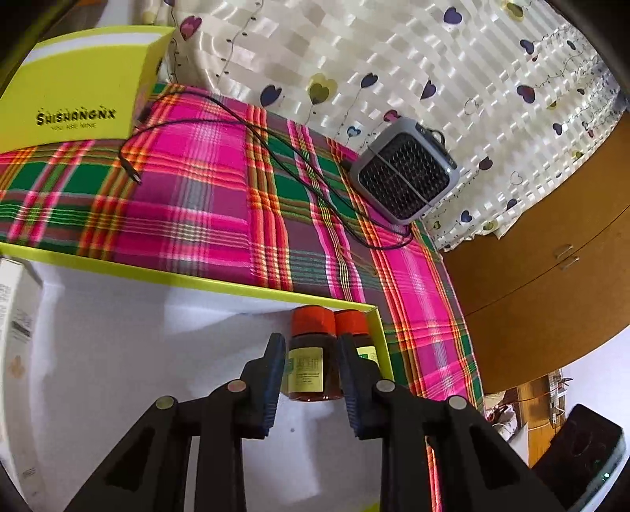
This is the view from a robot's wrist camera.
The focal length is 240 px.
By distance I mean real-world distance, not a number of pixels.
(1) Between the spot at (177, 135) and the spot at (394, 93), what's the distance?
Solution: 48.1 cm
(2) Give me the depth of the spot at (423, 390).
Solution: 21.6 cm
(3) From where this photo was taken, how far away is the spot at (213, 349)?
Solution: 12.6 cm
(4) Next, the distance between the spot at (213, 349) and the spot at (330, 92).
Solution: 52.3 cm
(5) Depth reading at the spot at (441, 275)?
Solution: 37.3 cm
(6) Tell me: the spot at (177, 135) or the spot at (330, 92), which is nearer the camera?
Solution: the spot at (177, 135)
(7) Which is the closer of the two, the spot at (288, 251) or the spot at (394, 93)?
Solution: the spot at (288, 251)
